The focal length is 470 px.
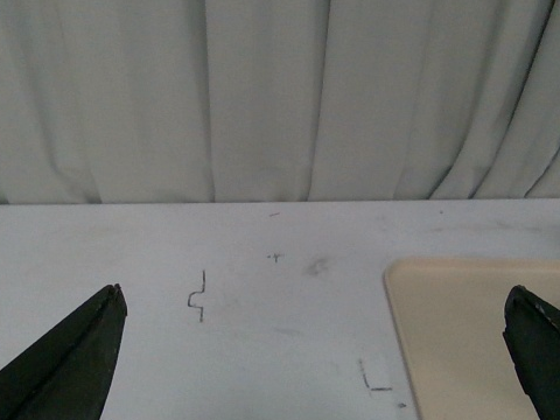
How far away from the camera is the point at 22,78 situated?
466 mm

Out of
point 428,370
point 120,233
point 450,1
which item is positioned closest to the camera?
point 428,370

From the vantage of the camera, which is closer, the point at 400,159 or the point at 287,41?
the point at 287,41

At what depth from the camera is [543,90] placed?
507 mm

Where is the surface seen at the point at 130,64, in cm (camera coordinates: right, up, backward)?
(-15.4, 14.9, -46.6)

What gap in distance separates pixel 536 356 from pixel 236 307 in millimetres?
378

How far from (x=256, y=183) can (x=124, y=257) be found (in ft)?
0.591

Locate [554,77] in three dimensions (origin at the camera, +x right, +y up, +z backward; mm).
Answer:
(292, 141, -497)

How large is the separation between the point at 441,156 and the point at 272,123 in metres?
0.218

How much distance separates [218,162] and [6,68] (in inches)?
9.61

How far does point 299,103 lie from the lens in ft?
1.660

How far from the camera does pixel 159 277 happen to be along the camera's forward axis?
0.486 meters

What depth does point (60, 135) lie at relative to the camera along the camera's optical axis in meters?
0.523

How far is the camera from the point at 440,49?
0.487 m

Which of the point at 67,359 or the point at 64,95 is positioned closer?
the point at 67,359

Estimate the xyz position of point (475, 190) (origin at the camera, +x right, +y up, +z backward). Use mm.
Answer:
(258, 26, -623)

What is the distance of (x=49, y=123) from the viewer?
512 millimetres

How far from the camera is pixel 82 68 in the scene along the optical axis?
0.462m

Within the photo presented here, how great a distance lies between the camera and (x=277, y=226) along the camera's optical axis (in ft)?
1.868

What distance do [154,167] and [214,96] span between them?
125 mm

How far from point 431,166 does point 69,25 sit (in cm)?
43.8

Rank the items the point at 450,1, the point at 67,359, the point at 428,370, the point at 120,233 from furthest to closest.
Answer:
1. the point at 120,233
2. the point at 450,1
3. the point at 428,370
4. the point at 67,359

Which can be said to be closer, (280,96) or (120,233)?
(280,96)
